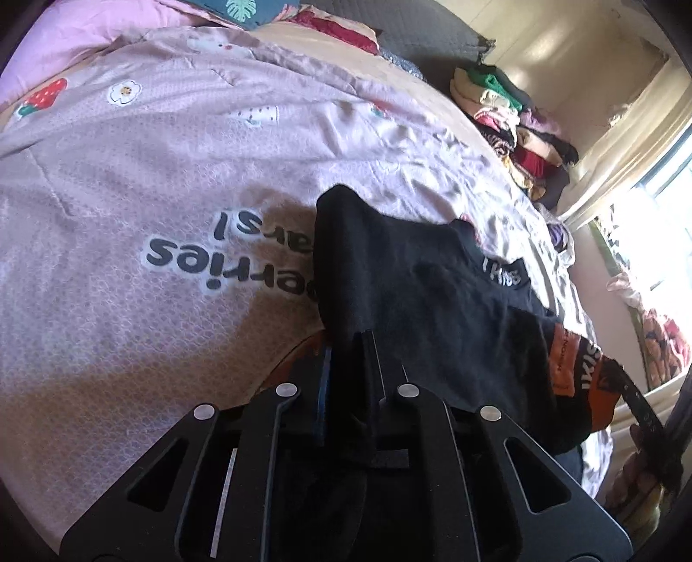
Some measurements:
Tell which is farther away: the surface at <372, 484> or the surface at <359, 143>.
The surface at <359, 143>.

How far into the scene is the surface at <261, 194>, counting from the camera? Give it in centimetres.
Around 16.6 cm.

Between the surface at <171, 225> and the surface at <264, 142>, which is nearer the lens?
The surface at <171, 225>.

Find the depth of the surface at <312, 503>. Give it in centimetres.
Around 8.5 cm.

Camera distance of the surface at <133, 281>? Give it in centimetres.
Around 10.1 cm.

